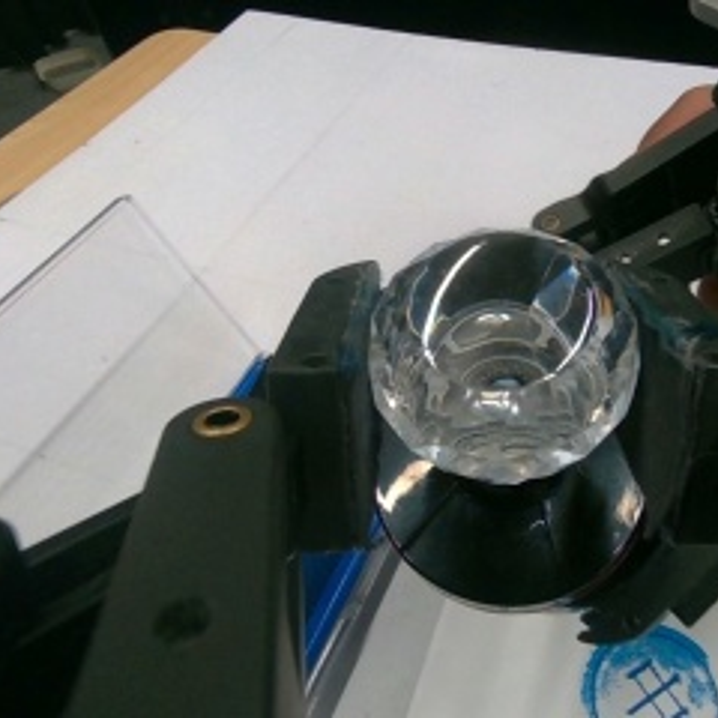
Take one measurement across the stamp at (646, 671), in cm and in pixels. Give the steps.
Actual span ≈ 4.0 cm
Edge pixels: (584, 671), (710, 671)
Apparent span = 710 − 584 = 126 px
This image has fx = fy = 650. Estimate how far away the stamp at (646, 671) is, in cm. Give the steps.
Depth = focal length × actual span / apparent span = 650 × 4.0 / 126 = 20.6 cm
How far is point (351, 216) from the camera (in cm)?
36.2
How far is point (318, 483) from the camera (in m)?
0.08
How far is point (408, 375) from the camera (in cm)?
8.9
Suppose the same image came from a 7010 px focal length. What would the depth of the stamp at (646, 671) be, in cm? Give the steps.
Depth = focal length × actual span / apparent span = 7010 × 4.0 / 126 = 222.5 cm
